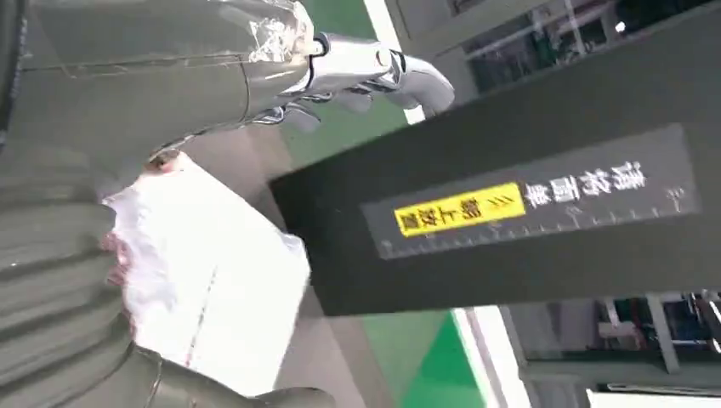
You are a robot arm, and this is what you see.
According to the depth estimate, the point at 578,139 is 20.1 cm from the camera.
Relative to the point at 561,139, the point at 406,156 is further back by 5.1 cm.
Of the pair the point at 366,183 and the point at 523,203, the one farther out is the point at 366,183.
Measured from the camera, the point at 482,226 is 24.5 cm away.
